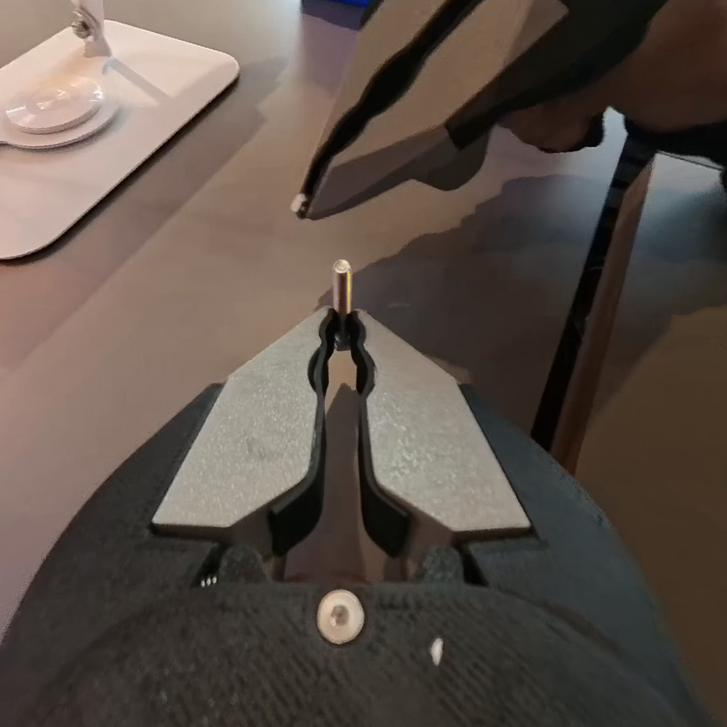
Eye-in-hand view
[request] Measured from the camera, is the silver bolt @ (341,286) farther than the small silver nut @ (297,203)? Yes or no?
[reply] no
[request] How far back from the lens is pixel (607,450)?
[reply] 17.2 centimetres
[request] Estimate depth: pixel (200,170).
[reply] 23.6 centimetres
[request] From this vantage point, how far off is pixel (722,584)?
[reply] 15.3 centimetres
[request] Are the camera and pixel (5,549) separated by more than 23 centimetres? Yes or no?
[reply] no
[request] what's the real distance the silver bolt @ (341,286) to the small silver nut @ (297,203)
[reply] 6.2 centimetres
